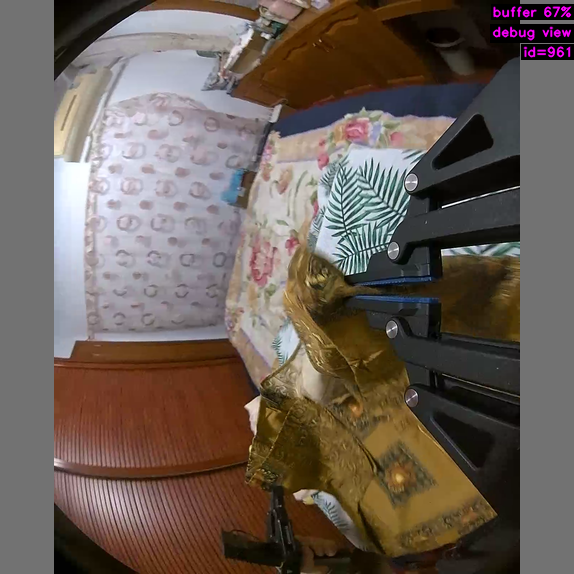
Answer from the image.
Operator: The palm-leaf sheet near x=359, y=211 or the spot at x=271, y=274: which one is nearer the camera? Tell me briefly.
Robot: The palm-leaf sheet near x=359, y=211, it seems.
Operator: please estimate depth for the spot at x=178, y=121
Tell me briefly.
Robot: Estimated at 4.1 feet.
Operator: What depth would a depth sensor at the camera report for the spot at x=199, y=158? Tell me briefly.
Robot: That's 5.0 feet.
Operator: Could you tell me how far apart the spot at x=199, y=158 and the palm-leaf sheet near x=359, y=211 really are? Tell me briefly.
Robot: Looks like 6.1 feet.
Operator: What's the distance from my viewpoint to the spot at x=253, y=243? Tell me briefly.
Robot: It's about 4.2 feet away.
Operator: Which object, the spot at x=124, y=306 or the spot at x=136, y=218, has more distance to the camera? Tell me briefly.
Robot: The spot at x=124, y=306 is more distant.
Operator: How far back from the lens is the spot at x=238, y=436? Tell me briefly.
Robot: Approximately 3.0 feet.
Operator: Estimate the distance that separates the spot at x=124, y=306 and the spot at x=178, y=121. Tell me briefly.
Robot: About 5.8 feet.
